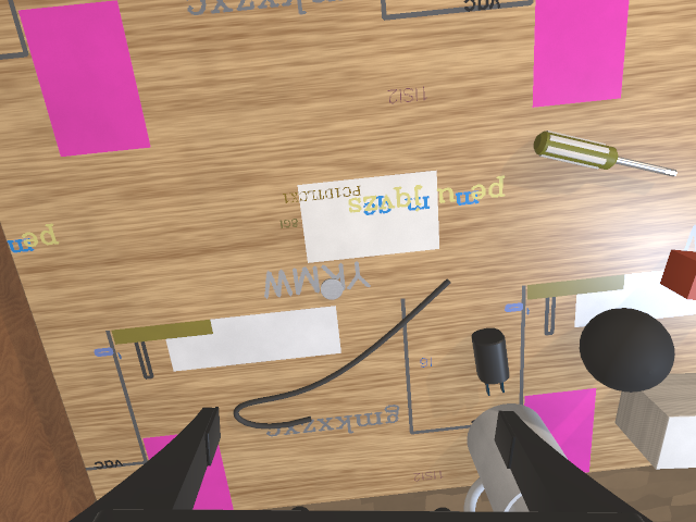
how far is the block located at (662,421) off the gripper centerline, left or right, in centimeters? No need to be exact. Right: 25 cm.
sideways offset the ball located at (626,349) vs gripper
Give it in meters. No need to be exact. Right: 0.21 m.
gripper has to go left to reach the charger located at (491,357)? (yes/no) No.
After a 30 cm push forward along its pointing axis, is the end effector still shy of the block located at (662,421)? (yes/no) No.
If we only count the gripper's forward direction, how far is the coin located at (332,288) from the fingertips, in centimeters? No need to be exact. About 22 cm.
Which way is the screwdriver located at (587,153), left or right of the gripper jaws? Right.
